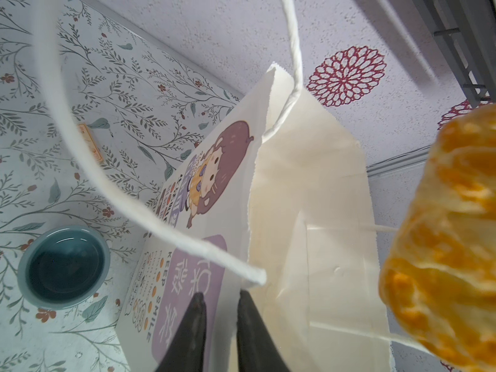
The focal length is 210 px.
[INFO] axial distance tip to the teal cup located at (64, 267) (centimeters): 12.8
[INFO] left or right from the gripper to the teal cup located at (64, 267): left
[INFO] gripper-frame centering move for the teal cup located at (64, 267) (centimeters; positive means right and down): -19.5, 11.5
